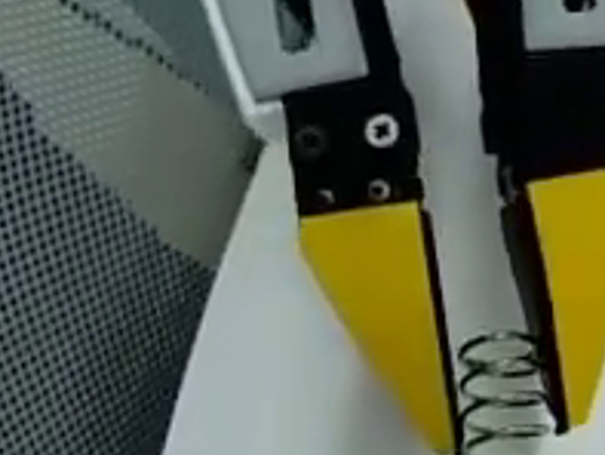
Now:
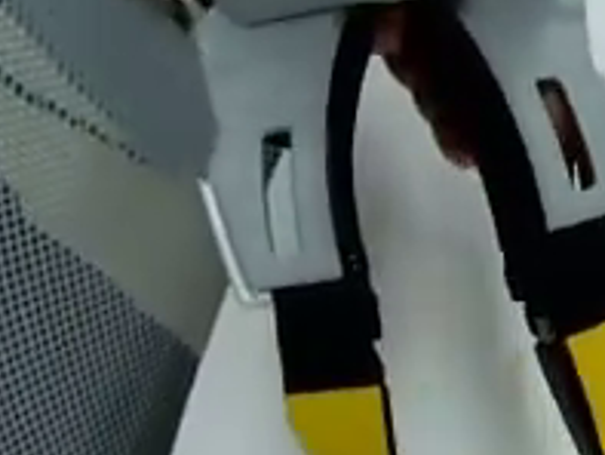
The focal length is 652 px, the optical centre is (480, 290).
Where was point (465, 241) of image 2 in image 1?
hidden
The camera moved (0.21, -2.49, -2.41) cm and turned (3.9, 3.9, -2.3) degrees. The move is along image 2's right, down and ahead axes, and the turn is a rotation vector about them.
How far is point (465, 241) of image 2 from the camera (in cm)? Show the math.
In image 1: hidden, so can't triangulate
Depth by eye: about 26.4 cm
